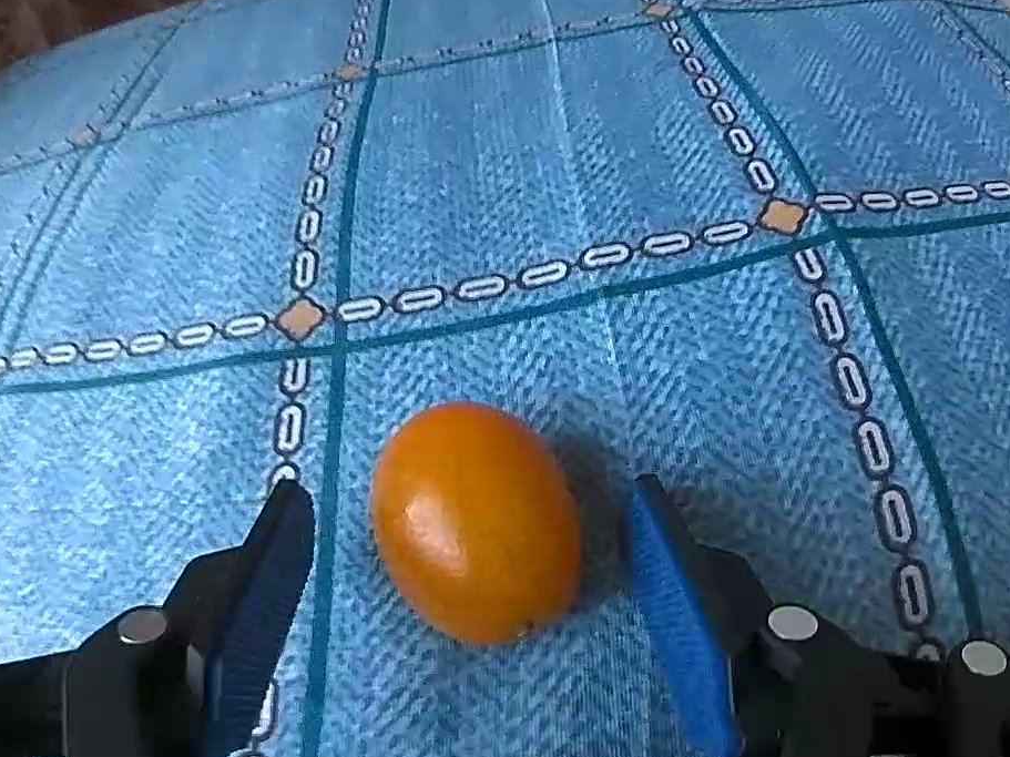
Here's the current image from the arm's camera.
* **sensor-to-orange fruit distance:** 4 inches
